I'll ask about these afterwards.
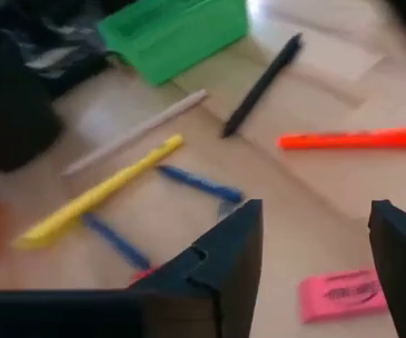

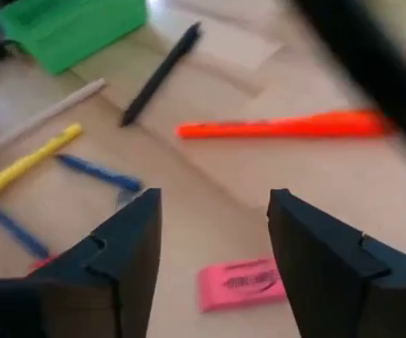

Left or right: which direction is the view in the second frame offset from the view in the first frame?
right
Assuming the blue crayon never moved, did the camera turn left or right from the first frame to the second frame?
right
